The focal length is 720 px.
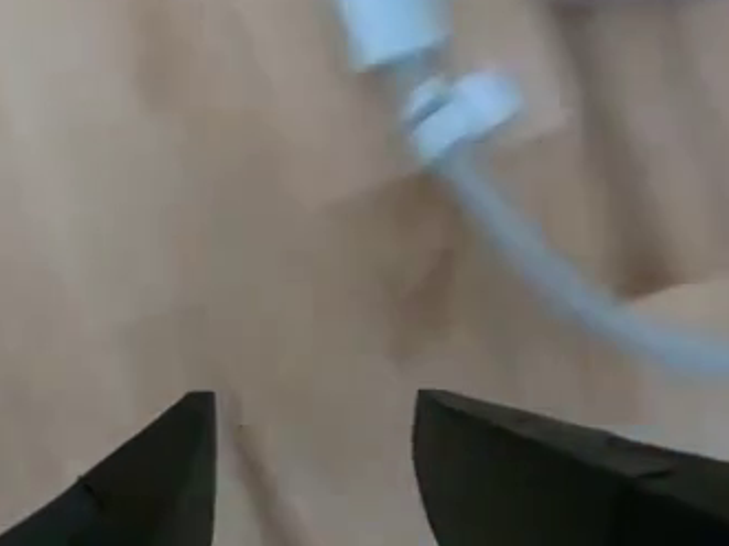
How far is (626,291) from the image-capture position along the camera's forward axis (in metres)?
0.124

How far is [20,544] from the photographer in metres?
0.055

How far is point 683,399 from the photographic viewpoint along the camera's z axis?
126 millimetres

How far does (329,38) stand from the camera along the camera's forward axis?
11.6 cm

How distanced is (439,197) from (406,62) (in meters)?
0.022

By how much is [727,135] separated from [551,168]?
28mm

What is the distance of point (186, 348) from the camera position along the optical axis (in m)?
0.117

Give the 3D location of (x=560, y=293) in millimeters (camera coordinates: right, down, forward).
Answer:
(31, 4, 123)

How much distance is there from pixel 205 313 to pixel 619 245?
0.068 m

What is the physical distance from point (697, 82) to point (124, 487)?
106mm

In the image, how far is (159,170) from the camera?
0.375 ft

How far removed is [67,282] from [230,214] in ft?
0.099

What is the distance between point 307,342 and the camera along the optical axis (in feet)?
0.391

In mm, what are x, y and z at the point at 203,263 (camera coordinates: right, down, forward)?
(-27, -2, 116)

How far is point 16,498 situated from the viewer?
0.381 ft

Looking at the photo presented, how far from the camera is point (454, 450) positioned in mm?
95

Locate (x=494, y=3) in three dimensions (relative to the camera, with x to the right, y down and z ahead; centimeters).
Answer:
(2.0, -4.2, 11.8)

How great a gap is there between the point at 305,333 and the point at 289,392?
11 mm
